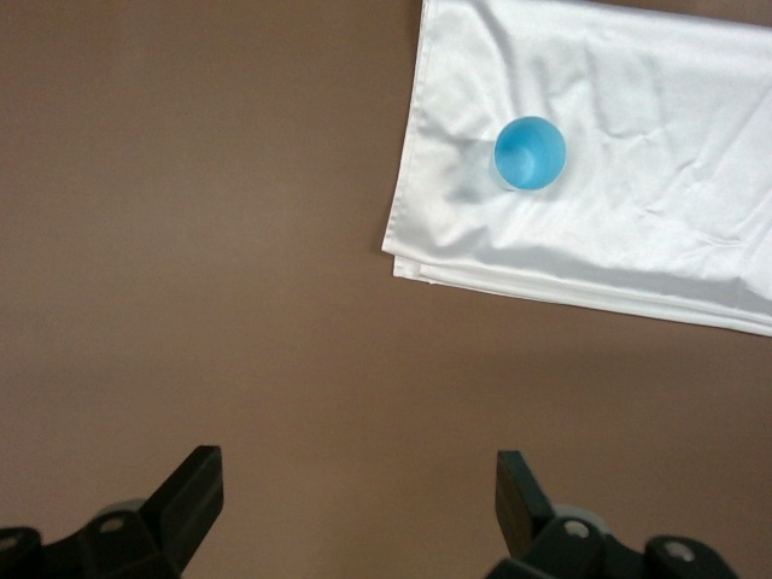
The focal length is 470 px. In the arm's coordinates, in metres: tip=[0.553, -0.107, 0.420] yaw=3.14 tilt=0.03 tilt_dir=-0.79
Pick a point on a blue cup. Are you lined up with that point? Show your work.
Blue cup: pixel (528, 151)
Spot straight below the gripper: (389, 321)
Error right in the image ≈ 0.161 m
Error up in the image ≈ 0.194 m
Image right, in the arm's axes = (cos(yaw), sin(yaw)) = (cos(3.14), sin(3.14)) = (-1.000, 0.002)
Image up, in the arm's axes = (-sin(yaw), cos(yaw)) = (-0.002, -1.000)
Move = error right × image right + error up × image up = 0.161 × (-1.000, 0.002) + 0.194 × (-0.002, -1.000) = (-0.161, -0.194) m
Target = tip + move = (0.553, -0.107) + (-0.161, -0.194) = (0.392, -0.301) m
Length of the move = √((-0.161)² + (-0.194)²) = 0.252 m
Lined up (within 0.02 m)? 0.252 ≥ 0.02, so no
